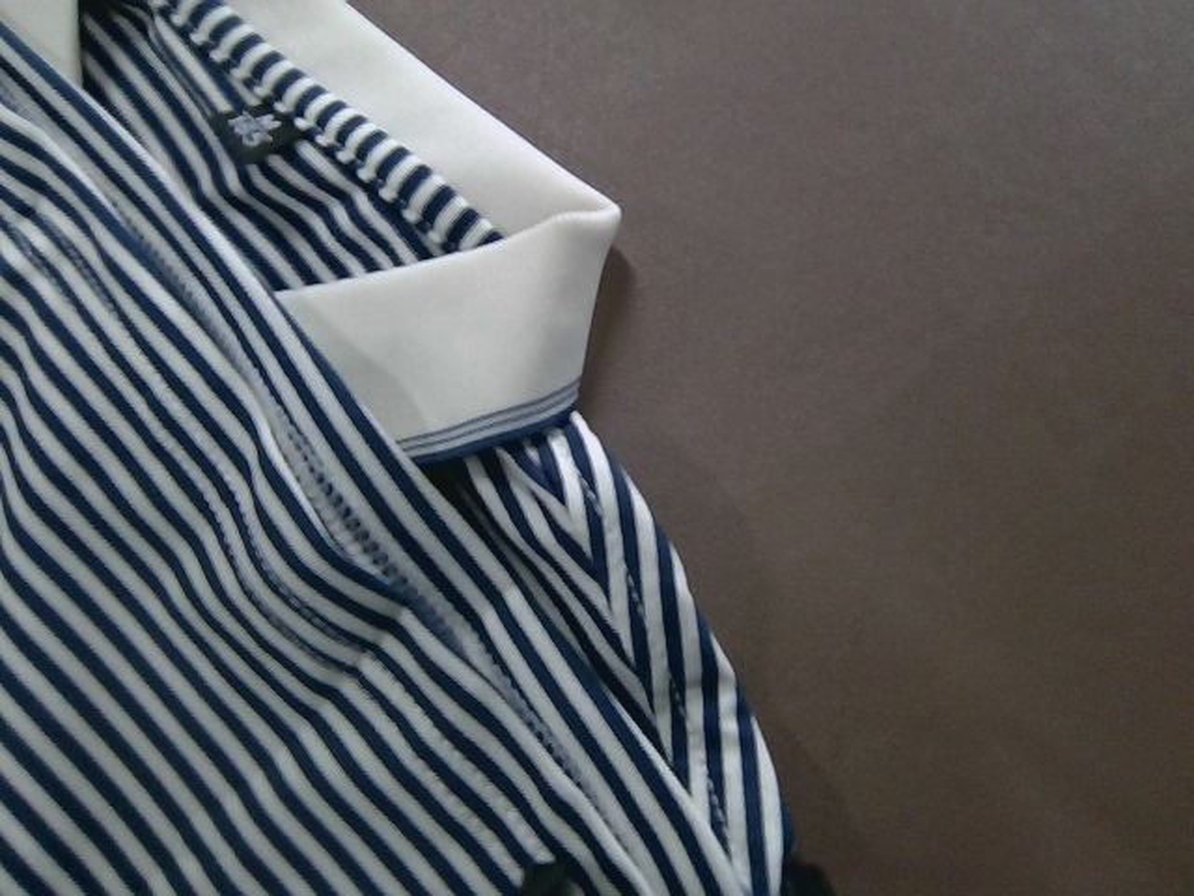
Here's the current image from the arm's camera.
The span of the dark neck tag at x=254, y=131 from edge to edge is 14 millimetres.
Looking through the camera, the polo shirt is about 160 millimetres away.
